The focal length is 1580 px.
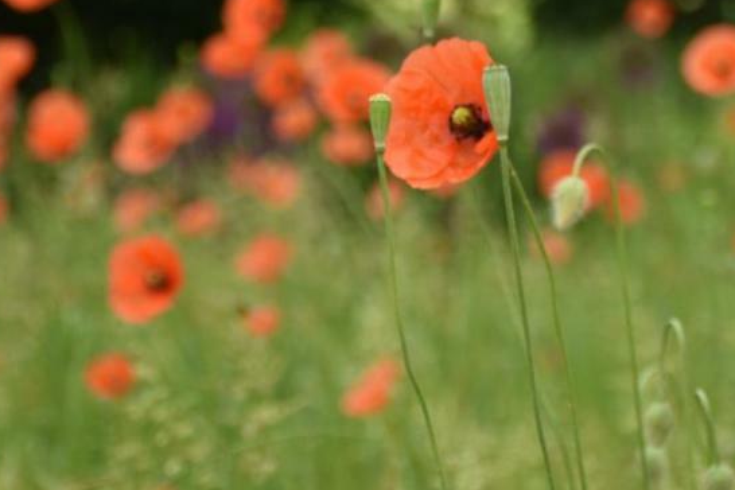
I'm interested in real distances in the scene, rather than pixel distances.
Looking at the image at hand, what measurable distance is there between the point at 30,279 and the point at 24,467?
3.39 ft

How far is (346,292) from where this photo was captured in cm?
331

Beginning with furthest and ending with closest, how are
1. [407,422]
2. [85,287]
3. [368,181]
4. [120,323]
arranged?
[368,181] > [85,287] > [120,323] > [407,422]

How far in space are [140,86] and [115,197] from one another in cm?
172

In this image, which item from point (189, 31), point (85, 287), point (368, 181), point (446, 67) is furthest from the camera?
point (189, 31)

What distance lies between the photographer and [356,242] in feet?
12.0

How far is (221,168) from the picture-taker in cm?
528

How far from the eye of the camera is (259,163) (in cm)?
451

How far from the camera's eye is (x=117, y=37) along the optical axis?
9.69 metres

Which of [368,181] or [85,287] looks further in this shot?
[368,181]

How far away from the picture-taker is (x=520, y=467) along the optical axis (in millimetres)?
2288

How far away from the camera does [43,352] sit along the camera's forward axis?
2.72 metres

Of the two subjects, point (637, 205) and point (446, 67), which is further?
point (637, 205)

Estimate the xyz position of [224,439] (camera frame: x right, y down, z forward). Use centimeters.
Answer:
(-18, 24, 199)

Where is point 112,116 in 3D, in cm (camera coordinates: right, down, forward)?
(-107, -54, 670)

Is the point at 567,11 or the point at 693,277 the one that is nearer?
the point at 693,277

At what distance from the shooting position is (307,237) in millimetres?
3652

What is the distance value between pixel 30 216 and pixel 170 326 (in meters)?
1.54

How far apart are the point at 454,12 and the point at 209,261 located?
14.7ft

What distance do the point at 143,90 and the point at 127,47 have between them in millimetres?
2544

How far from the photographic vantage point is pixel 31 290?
347 centimetres

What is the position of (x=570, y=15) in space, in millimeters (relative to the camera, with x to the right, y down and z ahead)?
(1348, -1529, 10410)

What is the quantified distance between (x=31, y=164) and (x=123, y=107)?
3.22 ft
